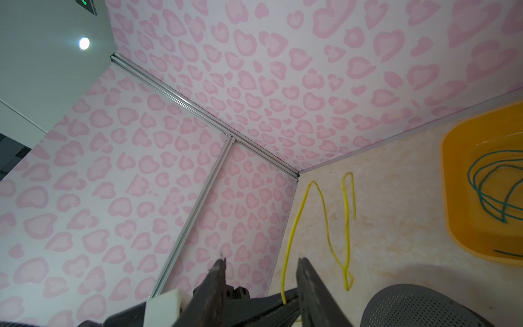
Judging by the image, which way, down or up, should the orange tray at (469, 225) go to reach the grey perforated spool at (406, 304)?
1: down
2: up
=> 1
what sideways direction should the grey perforated spool at (406, 304) move in to be centred in the image horizontally?
1: left
2: right
=> 1
Camera stays still; the orange tray at (469, 225) moves. Right or left to be horizontally centred?
1: left
2: right
=> 1
